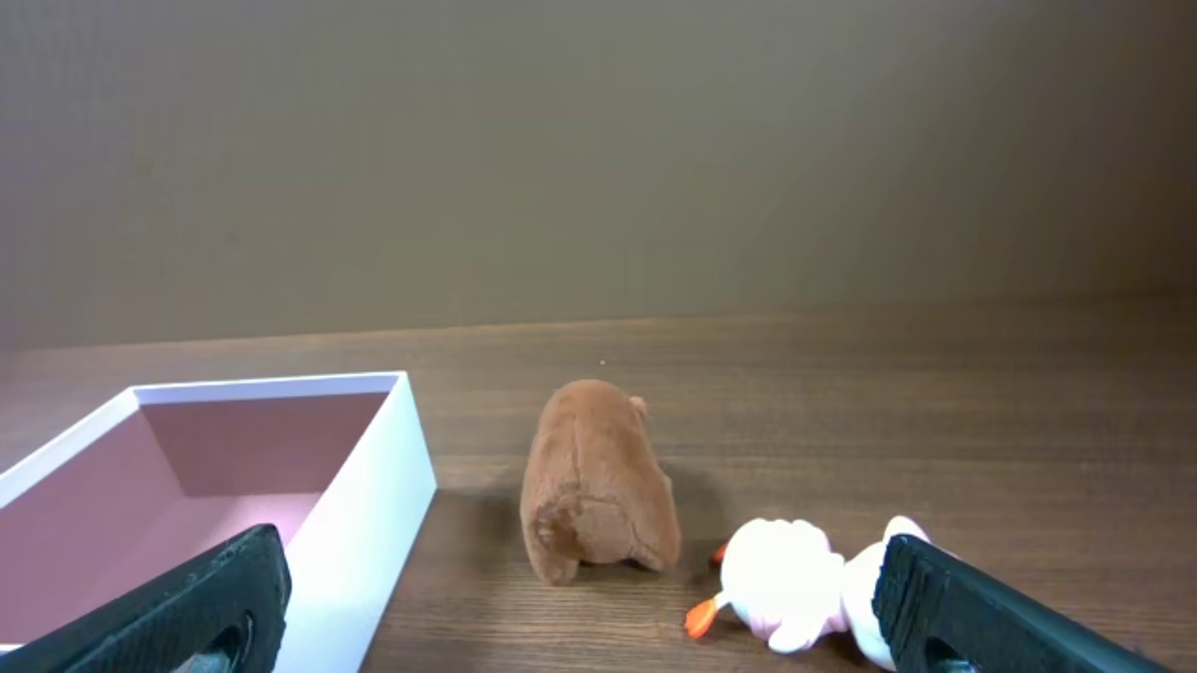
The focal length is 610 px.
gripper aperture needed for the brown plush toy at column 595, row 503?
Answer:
72 millimeters
